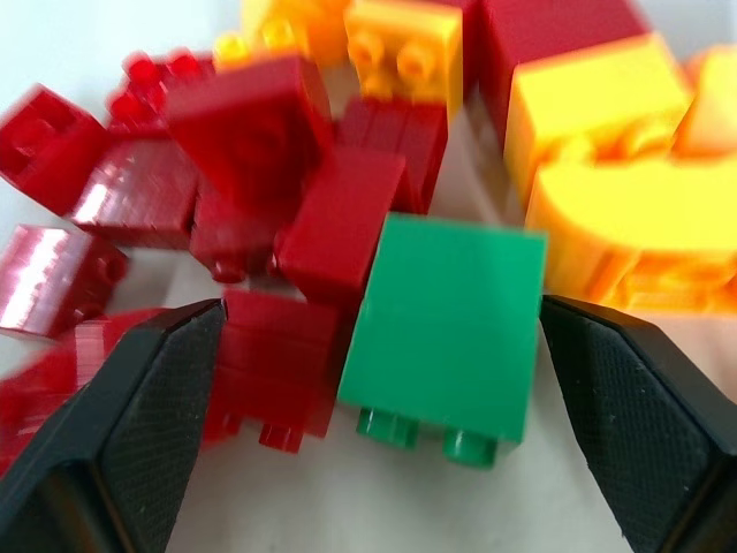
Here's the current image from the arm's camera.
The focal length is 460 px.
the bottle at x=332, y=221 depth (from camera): can't see any bottle
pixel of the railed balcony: not in this picture
